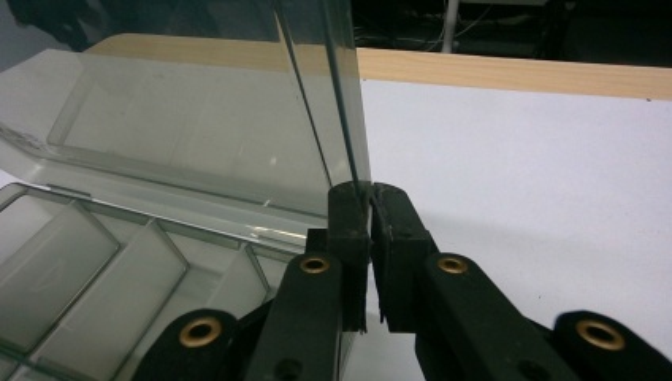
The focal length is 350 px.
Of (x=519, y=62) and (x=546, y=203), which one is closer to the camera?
(x=546, y=203)

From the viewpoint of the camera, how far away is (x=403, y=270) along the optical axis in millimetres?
75

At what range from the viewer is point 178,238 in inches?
6.27

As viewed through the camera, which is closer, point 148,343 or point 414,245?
point 414,245

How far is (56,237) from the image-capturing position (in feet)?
0.533

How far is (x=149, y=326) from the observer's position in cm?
16.3

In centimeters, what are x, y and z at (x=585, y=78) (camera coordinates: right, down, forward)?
(21.6, -9.6, 29.6)

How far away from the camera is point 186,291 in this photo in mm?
173

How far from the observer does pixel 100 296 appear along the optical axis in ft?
0.442

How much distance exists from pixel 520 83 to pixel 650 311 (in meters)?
0.215

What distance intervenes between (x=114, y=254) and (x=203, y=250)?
0.237ft

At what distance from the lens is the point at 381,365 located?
0.141 m

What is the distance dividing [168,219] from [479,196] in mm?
161

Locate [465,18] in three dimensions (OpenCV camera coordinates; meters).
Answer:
(0.580, -0.767, 1.531)

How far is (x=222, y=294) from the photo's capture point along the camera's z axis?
0.436 feet

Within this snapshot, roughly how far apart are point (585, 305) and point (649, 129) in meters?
0.143

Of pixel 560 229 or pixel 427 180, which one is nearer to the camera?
pixel 560 229
